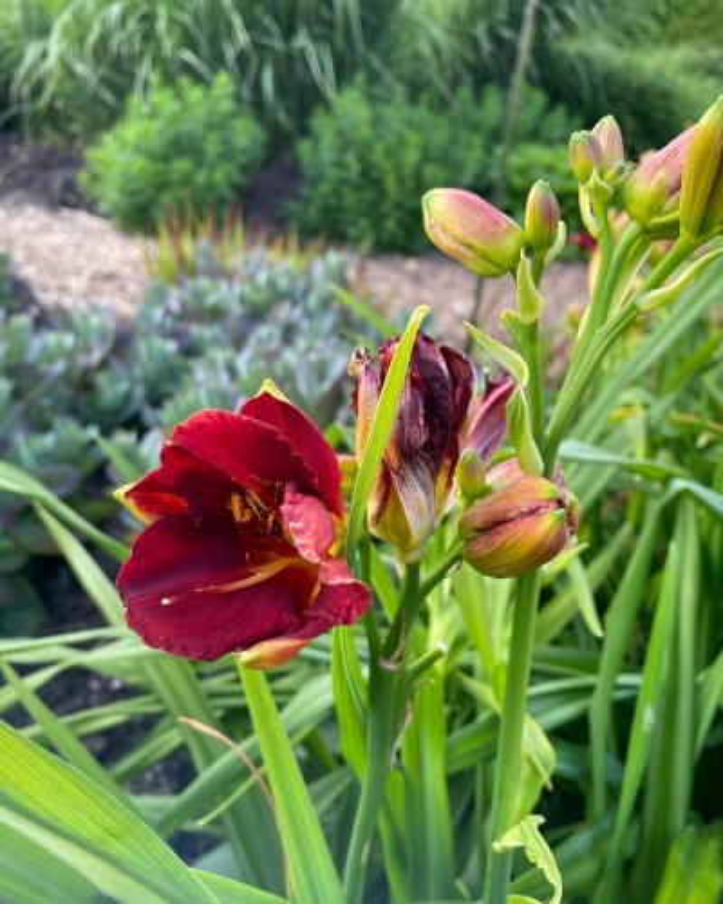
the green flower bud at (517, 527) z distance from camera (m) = 0.545
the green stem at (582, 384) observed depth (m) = 0.572
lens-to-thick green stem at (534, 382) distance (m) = 0.587
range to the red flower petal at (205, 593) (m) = 0.554
